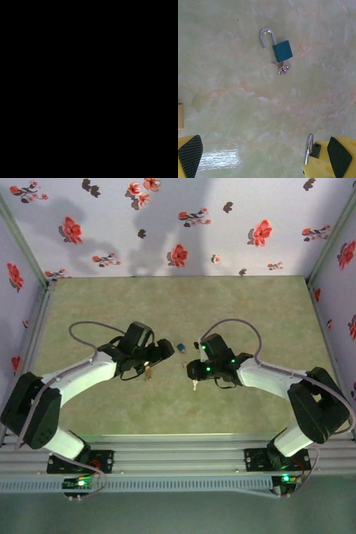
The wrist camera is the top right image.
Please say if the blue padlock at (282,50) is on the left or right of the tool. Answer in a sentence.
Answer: To reach the blue padlock at (282,50), the hand has to go right.
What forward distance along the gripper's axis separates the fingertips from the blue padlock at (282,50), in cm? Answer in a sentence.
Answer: The remaining forward travel before the fingers are even with the blue padlock at (282,50) is 13.3 centimeters.
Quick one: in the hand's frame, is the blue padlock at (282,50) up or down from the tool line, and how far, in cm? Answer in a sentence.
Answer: To line the gripper up with the blue padlock at (282,50) in its own frame, it must move 2.1 centimeters up.
